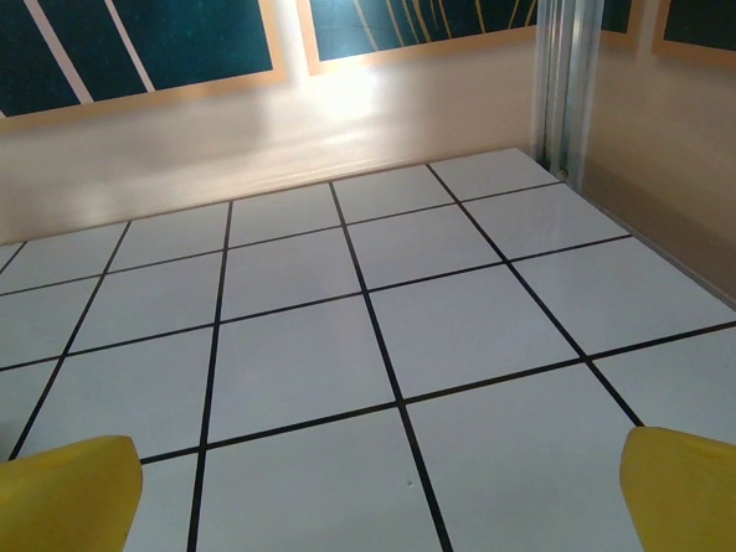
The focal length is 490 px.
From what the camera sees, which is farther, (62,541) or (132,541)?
(132,541)

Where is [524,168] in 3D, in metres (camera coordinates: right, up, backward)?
(0.149, 0.103, -0.466)

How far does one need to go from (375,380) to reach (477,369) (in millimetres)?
54

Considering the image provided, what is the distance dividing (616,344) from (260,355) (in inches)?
7.87

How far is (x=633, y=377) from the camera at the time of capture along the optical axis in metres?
0.242

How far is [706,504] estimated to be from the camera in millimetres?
70

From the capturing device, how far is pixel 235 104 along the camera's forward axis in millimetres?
449

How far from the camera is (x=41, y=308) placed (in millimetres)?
364

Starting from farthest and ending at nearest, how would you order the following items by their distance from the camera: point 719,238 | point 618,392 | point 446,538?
1. point 719,238
2. point 618,392
3. point 446,538

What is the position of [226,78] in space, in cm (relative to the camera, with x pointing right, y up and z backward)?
(-12.7, 17.7, -43.8)

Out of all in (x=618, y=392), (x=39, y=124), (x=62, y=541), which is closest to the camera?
(x=62, y=541)

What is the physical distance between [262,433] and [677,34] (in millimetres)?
394

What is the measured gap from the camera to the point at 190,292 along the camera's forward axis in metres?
0.358

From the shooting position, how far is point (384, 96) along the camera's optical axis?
47.0 centimetres

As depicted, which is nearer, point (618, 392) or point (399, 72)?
point (618, 392)

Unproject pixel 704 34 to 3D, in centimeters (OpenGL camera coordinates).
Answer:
(23.0, 16.6, -33.4)

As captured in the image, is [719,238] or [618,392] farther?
[719,238]

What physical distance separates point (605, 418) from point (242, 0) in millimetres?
411

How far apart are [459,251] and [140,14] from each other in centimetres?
32.5

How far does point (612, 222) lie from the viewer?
364 mm

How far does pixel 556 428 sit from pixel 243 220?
0.323 metres

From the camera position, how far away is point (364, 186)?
47.4 centimetres

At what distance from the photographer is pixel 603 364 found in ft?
0.825
